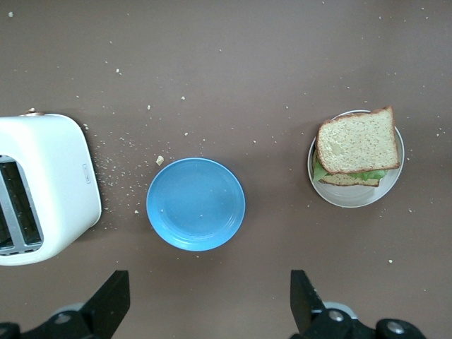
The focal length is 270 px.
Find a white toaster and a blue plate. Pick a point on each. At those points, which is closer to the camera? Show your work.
White toaster: pixel (49, 191), depth ≈ 39.8 cm
Blue plate: pixel (195, 204), depth ≈ 56.7 cm
Comparison: 39.8 < 56.7
Closer: white toaster
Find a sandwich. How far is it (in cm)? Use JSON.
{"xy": [355, 153], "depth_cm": 50.1}
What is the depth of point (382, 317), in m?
0.655
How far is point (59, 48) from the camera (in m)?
0.497
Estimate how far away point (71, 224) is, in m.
0.440
